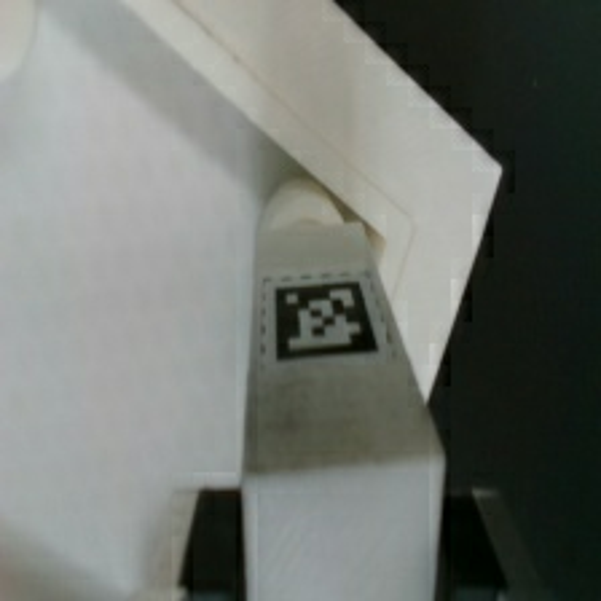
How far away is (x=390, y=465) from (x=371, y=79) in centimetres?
8.0

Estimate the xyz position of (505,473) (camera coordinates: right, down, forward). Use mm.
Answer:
(85, 43, 181)

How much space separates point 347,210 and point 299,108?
2.4cm

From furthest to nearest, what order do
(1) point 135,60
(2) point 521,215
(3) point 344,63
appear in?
(2) point 521,215, (1) point 135,60, (3) point 344,63

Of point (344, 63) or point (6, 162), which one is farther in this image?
point (6, 162)

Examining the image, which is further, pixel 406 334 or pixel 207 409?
pixel 207 409

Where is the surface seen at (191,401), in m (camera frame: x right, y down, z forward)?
(-0.044, 0.023, 0.164)

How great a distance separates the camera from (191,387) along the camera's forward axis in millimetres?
163

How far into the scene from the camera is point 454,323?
16.9 centimetres

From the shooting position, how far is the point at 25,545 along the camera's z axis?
0.556ft

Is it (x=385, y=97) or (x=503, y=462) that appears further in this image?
(x=503, y=462)

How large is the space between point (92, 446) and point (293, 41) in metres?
0.116

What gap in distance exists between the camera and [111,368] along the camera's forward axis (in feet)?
0.525

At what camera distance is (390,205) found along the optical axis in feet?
0.429

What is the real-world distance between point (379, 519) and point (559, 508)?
0.530 ft

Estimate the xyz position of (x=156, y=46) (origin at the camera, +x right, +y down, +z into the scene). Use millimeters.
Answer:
(-50, -47, 144)

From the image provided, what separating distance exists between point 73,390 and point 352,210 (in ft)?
0.366

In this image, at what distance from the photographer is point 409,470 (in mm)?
63

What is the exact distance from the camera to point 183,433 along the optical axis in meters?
0.166

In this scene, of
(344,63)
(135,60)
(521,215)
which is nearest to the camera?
(344,63)

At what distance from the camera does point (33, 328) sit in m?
0.156

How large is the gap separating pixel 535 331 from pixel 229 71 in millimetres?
133

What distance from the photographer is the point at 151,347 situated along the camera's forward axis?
0.524ft
